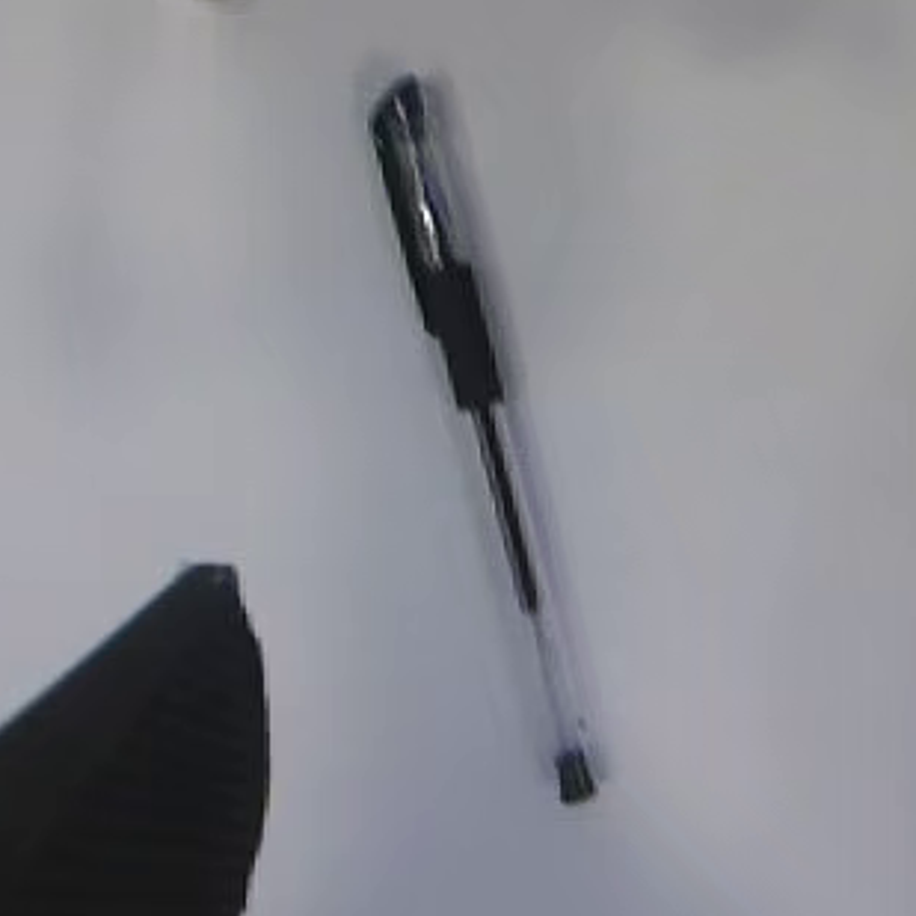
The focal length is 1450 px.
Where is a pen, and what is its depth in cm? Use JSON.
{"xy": [443, 280], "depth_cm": 30.6}
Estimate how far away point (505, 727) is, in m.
0.315
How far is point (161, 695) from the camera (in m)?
0.094
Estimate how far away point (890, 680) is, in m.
0.317
